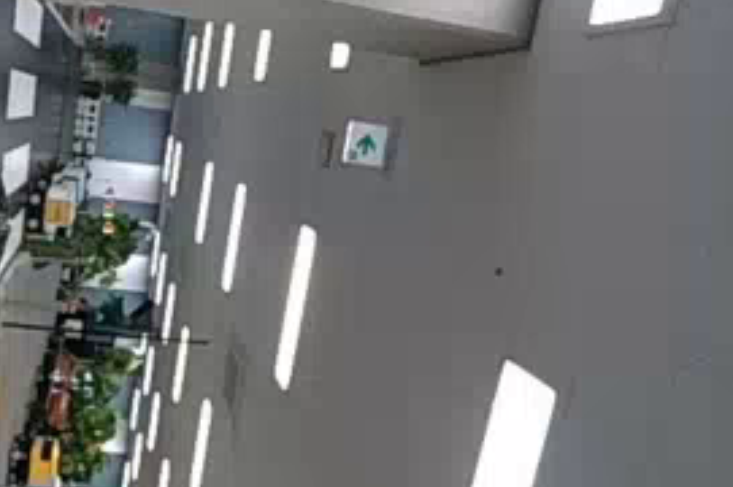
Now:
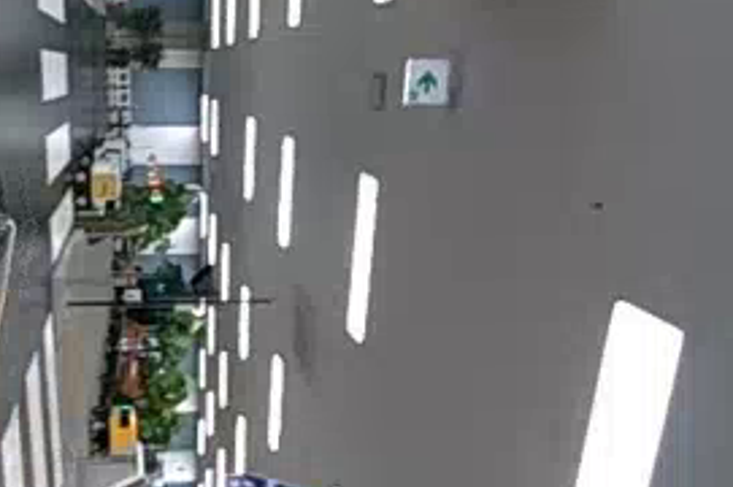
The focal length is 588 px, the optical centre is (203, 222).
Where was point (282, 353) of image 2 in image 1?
[212, 397]
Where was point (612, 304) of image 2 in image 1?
[502, 363]
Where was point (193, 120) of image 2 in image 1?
[156, 160]
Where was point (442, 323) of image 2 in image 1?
[359, 375]
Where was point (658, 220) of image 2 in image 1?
[545, 290]
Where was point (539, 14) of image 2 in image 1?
[466, 95]
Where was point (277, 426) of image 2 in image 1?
[200, 473]
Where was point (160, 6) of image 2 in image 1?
[139, 46]
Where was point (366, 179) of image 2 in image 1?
[306, 231]
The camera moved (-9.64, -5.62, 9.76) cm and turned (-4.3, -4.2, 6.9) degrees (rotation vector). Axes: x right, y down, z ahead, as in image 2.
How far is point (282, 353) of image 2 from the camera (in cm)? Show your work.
In image 1: (212, 397)
Lens distortion: small
Without the rotation = (212, 397) rotated by (4.3, 4.2, -6.9) degrees = (273, 346)
Shift in x = 273 − 282 = -9 px, too small to triangulate
Depth ≈ 704.5 cm
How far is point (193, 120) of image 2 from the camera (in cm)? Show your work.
In image 1: (156, 160)
Lens distortion: small
Without the rotation = (156, 160) rotated by (4.3, 4.2, -6.9) degrees = (189, 119)
Shift in x = 189 − 193 = -4 px, too small to triangulate
Depth ≈ 1482.4 cm
